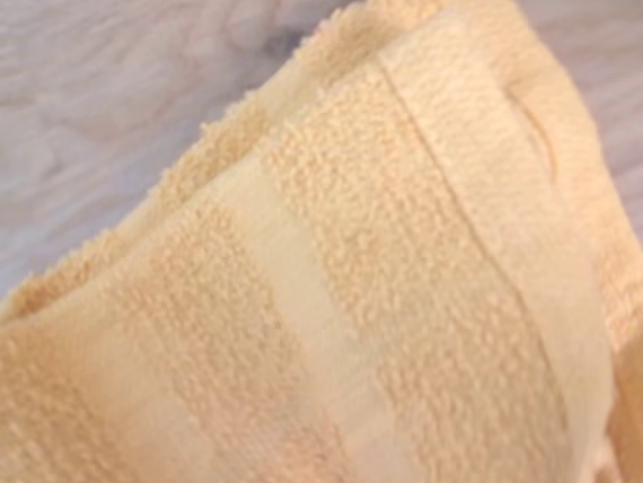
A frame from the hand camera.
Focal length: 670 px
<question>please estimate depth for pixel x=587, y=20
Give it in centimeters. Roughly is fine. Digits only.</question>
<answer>18</answer>
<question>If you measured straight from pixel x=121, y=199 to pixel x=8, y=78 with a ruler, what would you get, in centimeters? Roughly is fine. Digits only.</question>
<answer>4</answer>
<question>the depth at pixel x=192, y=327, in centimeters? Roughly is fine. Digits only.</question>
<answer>15</answer>
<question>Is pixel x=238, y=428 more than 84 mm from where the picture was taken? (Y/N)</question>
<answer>Y</answer>
